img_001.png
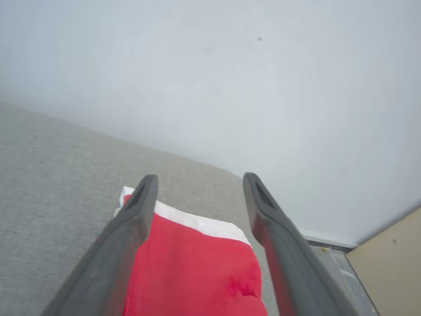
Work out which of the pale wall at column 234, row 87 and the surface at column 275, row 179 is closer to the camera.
the pale wall at column 234, row 87
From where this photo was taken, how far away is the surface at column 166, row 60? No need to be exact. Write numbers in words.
three hundred eighty-seven millimetres
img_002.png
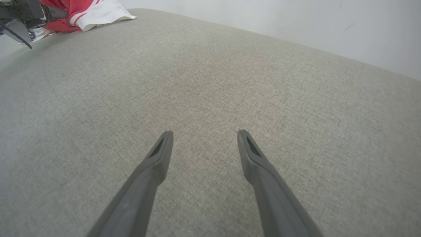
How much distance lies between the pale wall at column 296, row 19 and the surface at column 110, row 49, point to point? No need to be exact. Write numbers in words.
three hundred ninety-six millimetres
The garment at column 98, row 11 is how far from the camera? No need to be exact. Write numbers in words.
three hundred twenty-three millimetres
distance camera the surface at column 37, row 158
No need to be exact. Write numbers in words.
one hundred thirty-four millimetres
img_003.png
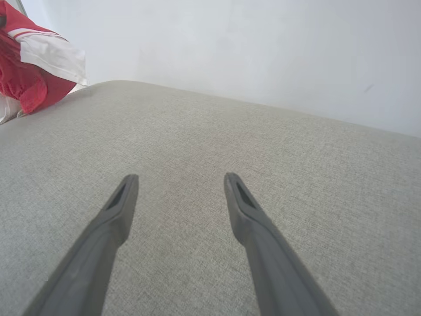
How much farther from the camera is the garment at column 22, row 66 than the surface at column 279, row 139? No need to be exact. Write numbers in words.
one hundred thirteen millimetres
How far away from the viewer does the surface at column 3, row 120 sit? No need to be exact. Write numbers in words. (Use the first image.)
two hundred twenty-six millimetres
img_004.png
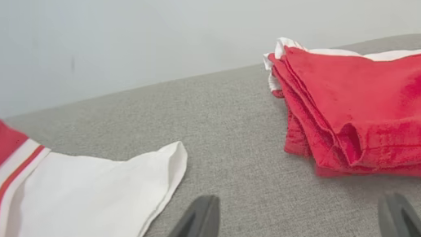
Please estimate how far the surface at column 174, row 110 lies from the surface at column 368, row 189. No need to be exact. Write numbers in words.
two hundred millimetres
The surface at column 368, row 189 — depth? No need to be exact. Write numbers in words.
two hundred seventeen millimetres
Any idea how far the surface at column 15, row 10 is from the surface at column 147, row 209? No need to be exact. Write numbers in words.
four hundred thirty-six millimetres
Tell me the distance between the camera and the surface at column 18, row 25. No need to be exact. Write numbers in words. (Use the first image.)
three hundred twenty-nine millimetres
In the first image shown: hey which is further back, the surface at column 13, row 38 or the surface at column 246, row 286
the surface at column 13, row 38
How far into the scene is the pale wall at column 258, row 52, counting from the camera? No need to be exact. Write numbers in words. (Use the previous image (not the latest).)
four hundred seventy-three millimetres
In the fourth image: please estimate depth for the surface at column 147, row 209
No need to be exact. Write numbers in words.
two hundred forty-five millimetres
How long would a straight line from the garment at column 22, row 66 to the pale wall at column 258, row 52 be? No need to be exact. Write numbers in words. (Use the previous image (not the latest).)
four hundred sixty-five millimetres
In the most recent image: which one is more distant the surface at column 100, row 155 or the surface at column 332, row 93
the surface at column 100, row 155
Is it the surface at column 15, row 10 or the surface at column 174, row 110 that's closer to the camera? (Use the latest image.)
the surface at column 174, row 110
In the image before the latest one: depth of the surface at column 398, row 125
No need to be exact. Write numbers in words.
four hundred millimetres
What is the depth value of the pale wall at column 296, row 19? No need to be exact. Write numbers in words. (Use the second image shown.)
three hundred sixty-three millimetres
